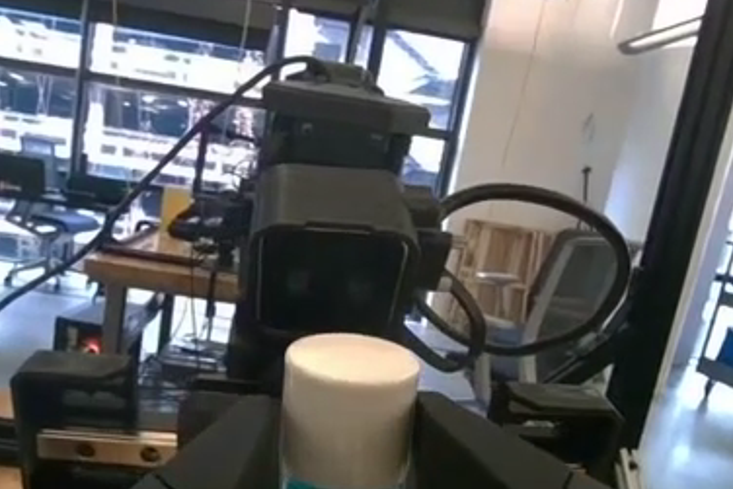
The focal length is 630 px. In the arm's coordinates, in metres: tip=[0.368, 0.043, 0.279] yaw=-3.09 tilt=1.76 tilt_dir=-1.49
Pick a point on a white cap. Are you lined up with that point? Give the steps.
White cap: at (351, 373)
Where the gripper would land if it went straight down: (346, 417)
Offset right in the image ≈ -0.001 m
Offset up in the image ≈ -0.008 m, after correcting for the viewing angle (in raw pixels, the point is above the landing spot)
Image right, in the arm's axes = (cos(yaw), sin(yaw)) = (cos(-3.09), sin(-3.09)) = (-0.999, -0.052)
Image up, in the arm's axes = (-sin(yaw), cos(yaw)) = (0.052, -0.999)
Move = offset right × image right + offset up × image up = -0.001 × (-0.999, -0.052) + (-0.008) × (0.052, -0.999) = (0.001, 0.008) m
New position = tip + move = (0.368, 0.043) + (0.001, 0.008) = (0.369, 0.051) m
Length of the move = √(0.001² + 0.008²) = 0.008 m
Lined up (within 0.02 m)? 0.008 < 0.02, so yes
